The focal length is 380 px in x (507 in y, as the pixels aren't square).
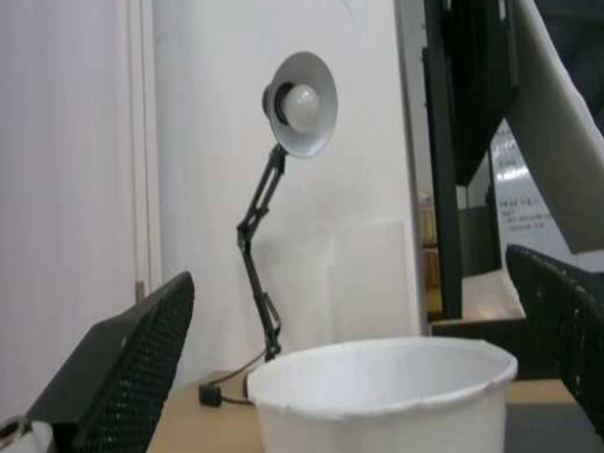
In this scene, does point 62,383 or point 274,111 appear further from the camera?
point 274,111

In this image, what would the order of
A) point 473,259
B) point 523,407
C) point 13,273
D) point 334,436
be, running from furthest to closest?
point 473,259, point 13,273, point 523,407, point 334,436

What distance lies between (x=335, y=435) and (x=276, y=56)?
858mm

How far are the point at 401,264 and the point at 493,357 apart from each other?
1.445 ft

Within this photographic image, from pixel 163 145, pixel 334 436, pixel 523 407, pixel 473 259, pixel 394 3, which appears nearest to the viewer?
pixel 334 436

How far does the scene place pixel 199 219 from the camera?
3.379 feet

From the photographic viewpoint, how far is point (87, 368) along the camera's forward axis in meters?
0.083

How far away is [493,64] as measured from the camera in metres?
0.803

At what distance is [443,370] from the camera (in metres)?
0.405

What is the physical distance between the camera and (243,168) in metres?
0.991

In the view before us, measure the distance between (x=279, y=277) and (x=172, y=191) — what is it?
0.372 metres

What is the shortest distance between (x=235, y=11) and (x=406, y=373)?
2.837ft

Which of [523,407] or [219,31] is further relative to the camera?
[219,31]

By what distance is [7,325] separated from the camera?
0.635 meters

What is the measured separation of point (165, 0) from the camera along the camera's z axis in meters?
1.114

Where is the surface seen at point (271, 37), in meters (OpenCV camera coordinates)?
(-0.078, -0.366, 0.983)

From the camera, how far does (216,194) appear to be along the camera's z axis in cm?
101.5

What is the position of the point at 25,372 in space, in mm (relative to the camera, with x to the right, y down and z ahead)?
(-468, 186, 651)

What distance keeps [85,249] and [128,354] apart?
2.619 feet

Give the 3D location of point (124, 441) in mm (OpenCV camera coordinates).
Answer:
(-39, 35, 83)

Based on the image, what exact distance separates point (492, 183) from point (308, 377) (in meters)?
2.303

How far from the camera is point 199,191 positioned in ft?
3.398

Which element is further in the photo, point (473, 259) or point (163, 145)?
point (473, 259)
